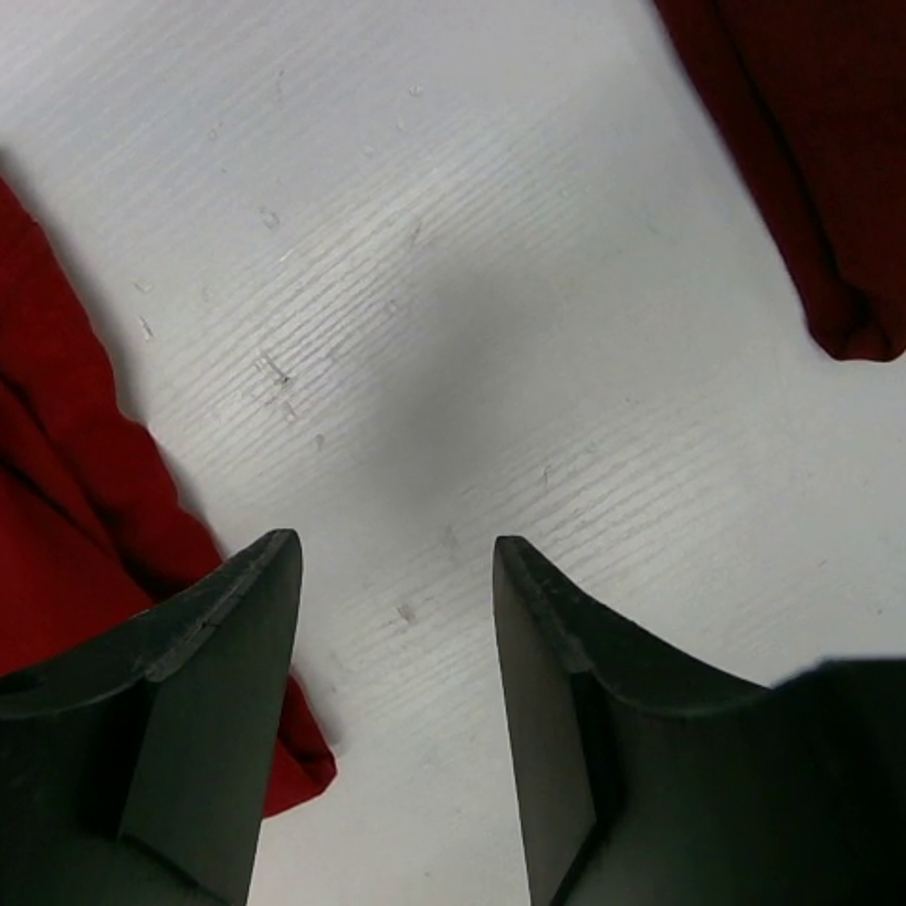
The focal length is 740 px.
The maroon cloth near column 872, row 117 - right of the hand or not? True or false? true
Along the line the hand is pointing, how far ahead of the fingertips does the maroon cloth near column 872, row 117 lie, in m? 0.122 meters
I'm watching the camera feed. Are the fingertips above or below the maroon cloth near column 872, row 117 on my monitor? below
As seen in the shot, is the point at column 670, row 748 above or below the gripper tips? below
